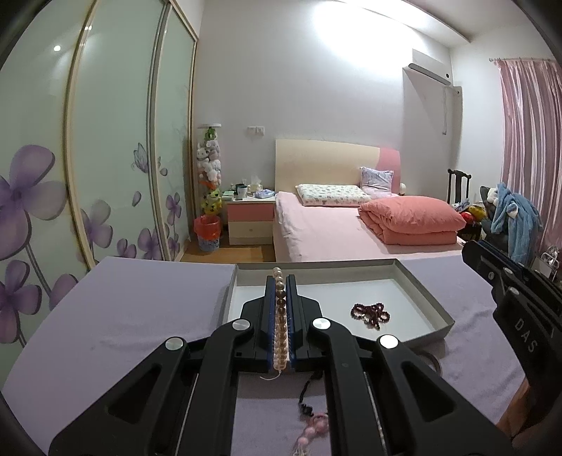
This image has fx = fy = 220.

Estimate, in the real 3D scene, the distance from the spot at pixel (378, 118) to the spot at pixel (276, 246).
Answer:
The distance is about 1.84 metres.
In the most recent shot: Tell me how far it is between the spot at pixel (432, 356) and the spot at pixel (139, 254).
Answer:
approx 1.45 metres
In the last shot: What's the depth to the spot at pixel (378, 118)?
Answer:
Estimated at 2.07 metres.
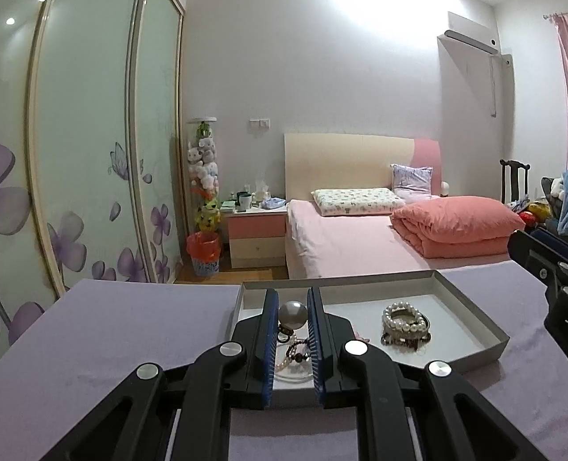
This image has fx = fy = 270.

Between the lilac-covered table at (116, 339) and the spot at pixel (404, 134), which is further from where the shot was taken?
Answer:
The spot at pixel (404, 134), I'd say.
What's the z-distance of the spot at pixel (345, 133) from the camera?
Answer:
About 2.19 metres from the camera.
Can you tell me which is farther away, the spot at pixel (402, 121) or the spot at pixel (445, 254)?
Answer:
the spot at pixel (402, 121)
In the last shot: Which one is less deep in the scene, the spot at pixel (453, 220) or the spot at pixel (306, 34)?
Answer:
The spot at pixel (453, 220) is closest.
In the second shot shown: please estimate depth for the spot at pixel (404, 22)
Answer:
About 1.87 metres from the camera.
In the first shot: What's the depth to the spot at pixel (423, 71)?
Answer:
Its depth is about 1.73 metres.
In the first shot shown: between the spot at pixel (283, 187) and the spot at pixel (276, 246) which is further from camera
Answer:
The spot at pixel (283, 187) is deeper.
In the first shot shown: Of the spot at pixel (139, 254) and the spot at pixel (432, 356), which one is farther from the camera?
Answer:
The spot at pixel (139, 254), I'd say.
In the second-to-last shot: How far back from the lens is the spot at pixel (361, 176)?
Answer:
The camera is 2.18 metres from the spot at pixel (361, 176).
